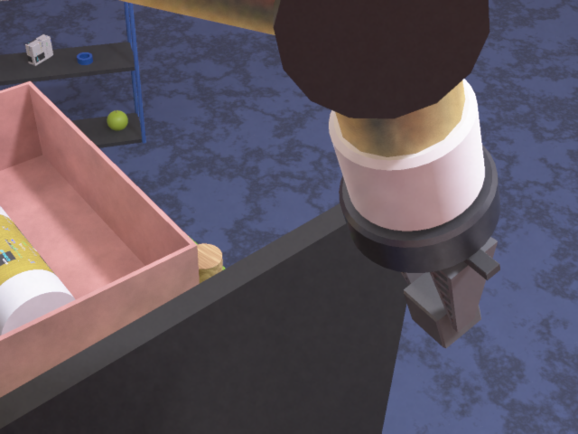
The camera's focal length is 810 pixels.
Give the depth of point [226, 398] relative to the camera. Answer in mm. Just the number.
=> 622
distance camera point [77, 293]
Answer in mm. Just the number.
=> 952
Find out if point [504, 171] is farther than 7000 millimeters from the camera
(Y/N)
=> N
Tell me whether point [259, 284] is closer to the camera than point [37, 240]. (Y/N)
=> Y
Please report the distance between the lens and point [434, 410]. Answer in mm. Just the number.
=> 1975
